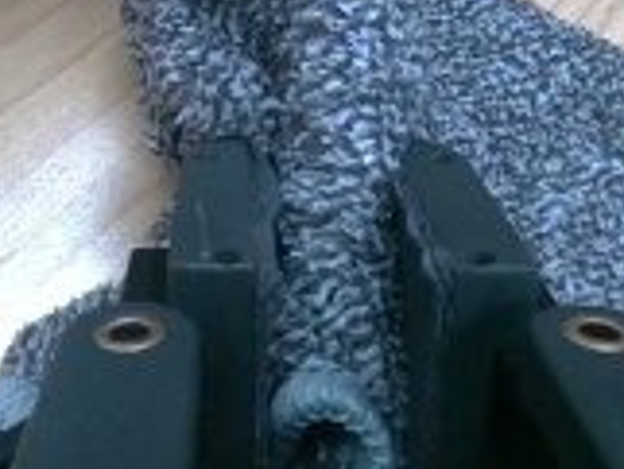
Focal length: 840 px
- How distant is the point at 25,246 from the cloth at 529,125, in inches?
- 3.3 inches
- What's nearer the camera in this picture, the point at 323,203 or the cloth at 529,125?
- the point at 323,203
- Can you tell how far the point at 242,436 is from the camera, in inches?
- 3.3 inches
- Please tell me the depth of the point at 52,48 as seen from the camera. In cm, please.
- 14.3 centimeters
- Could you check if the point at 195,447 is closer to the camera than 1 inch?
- no
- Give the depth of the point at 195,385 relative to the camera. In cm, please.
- 6.9 centimeters
